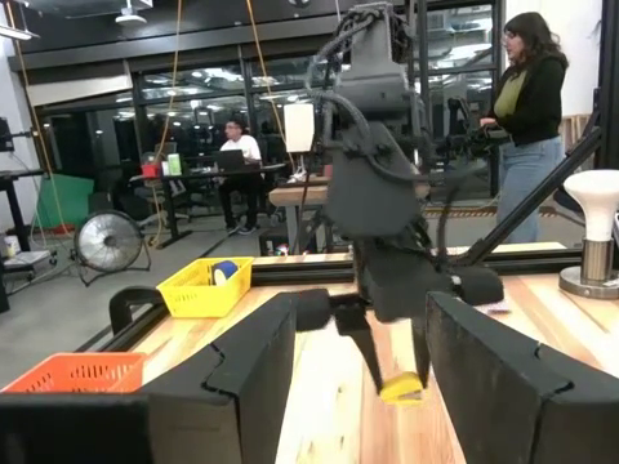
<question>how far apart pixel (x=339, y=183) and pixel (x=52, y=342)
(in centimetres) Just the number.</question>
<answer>291</answer>
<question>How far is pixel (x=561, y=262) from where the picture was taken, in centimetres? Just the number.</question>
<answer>70</answer>
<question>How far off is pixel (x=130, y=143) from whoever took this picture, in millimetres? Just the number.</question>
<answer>4926</answer>
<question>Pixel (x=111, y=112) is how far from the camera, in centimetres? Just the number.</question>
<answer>487</answer>
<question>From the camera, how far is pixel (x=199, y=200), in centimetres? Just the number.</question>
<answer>494</answer>
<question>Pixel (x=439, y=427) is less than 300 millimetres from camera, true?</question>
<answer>No</answer>
